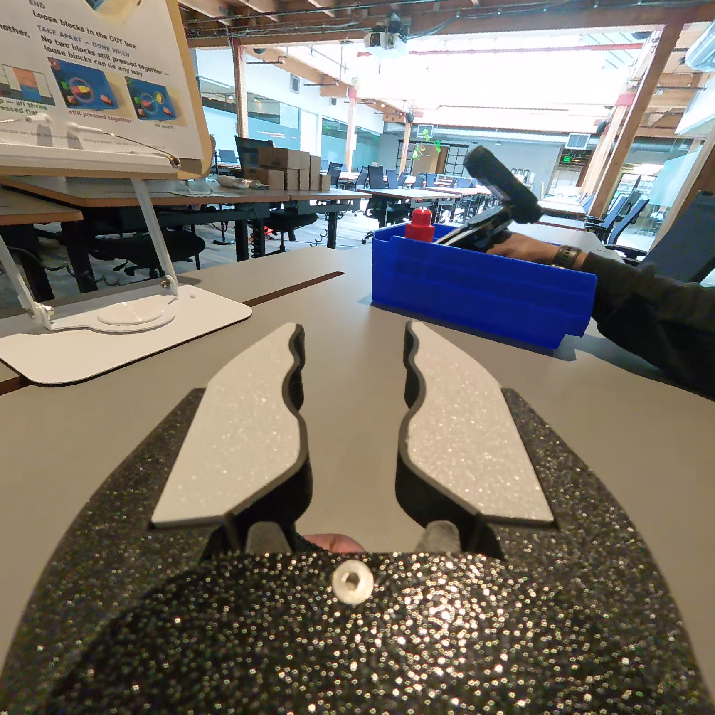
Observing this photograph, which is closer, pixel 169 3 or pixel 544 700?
pixel 544 700

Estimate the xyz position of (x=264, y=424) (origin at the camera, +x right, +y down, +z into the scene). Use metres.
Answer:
(-0.023, 0.016, 0.082)

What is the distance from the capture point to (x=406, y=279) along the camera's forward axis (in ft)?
1.558

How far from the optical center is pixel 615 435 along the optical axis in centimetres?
29.2

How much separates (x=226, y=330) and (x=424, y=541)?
366 millimetres

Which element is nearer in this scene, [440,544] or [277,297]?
[440,544]

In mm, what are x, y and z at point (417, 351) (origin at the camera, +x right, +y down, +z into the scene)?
(20, -2, 110)

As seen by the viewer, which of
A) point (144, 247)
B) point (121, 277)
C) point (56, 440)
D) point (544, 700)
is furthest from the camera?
point (121, 277)

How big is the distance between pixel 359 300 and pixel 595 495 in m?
0.464

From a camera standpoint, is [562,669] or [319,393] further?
[319,393]

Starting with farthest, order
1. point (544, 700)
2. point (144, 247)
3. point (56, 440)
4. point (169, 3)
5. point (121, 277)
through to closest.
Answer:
point (121, 277), point (144, 247), point (169, 3), point (56, 440), point (544, 700)

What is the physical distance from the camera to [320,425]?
0.262m

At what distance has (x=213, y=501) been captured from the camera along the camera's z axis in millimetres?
65

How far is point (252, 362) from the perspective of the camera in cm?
10.3

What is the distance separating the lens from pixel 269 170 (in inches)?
93.54

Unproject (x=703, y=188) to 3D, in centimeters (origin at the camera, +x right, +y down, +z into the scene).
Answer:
(126.2, -62.2, 122.9)

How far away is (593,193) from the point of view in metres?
4.947

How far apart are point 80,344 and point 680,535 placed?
0.492 meters

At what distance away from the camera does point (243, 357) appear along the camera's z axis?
10.5 cm

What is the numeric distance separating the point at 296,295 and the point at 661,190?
19.928 ft

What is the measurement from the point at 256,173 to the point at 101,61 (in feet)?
8.024

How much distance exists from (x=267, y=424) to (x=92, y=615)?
1.68 inches

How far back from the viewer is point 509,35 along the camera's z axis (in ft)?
15.408
